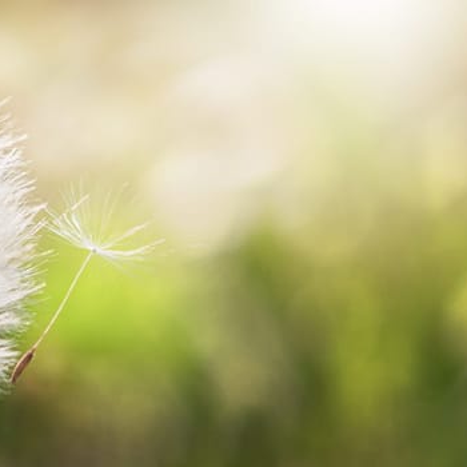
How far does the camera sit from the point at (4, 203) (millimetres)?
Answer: The camera sees the point at (4, 203) at a depth of 135 mm.
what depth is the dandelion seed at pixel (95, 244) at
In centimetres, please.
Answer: From where the picture was taken, the dandelion seed at pixel (95, 244) is about 14.0 cm away.
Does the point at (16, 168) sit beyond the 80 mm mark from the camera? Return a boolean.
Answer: True
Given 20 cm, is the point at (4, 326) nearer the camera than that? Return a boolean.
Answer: True
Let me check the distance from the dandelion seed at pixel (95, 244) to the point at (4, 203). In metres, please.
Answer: distance from the dandelion seed at pixel (95, 244) to the point at (4, 203) is roughly 0.009 m
